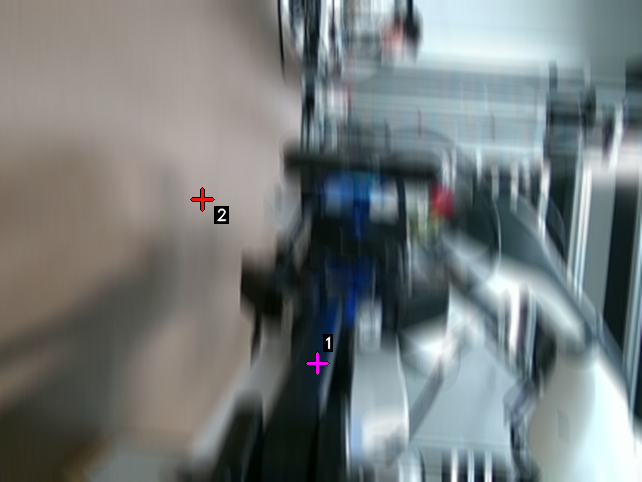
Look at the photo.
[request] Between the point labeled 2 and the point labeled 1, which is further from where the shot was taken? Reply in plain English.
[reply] Between the point labeled 1 and the point labeled 2, the one lying at greater depth is the point labeled 2.
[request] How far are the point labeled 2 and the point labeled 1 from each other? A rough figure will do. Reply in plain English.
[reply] The estimated distance from the point labeled 1 to the point labeled 2 is 47 cm.
